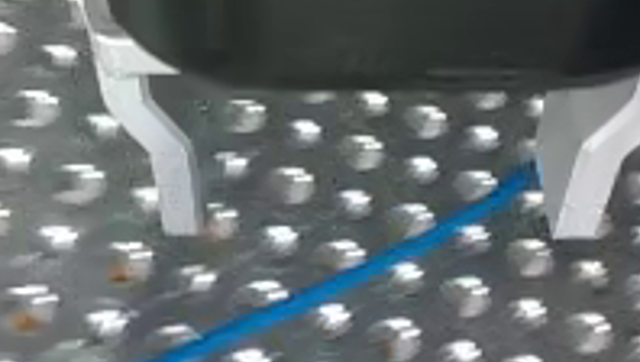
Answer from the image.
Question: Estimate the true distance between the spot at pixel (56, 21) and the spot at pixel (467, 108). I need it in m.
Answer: Approx. 0.098 meters.

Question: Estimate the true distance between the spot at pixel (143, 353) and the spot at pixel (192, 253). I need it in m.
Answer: Approx. 0.023 meters.

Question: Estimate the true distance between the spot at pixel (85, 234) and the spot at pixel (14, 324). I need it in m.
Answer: Approx. 0.023 meters.

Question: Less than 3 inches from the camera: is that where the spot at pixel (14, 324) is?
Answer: No.

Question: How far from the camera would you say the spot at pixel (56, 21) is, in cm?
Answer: Approx. 21.6 centimeters.

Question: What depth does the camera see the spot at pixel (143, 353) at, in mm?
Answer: Approx. 183 millimeters.

